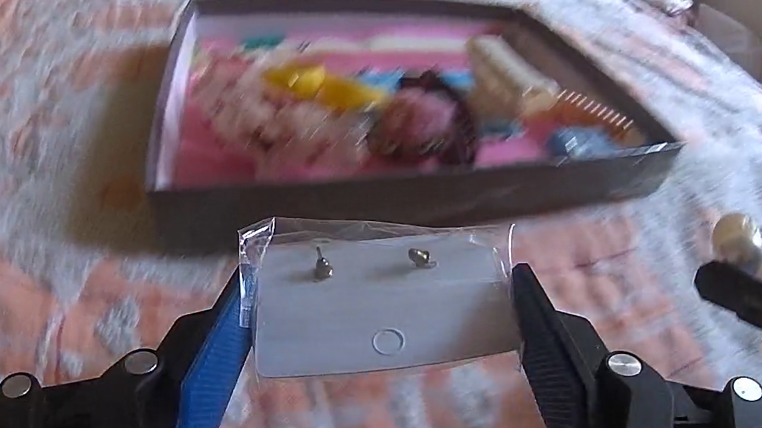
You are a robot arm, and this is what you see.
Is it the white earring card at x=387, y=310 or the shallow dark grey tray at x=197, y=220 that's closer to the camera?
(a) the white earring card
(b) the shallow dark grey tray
a
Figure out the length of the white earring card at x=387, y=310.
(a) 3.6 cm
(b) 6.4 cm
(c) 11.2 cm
b
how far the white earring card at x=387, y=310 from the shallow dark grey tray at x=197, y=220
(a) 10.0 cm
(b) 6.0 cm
a
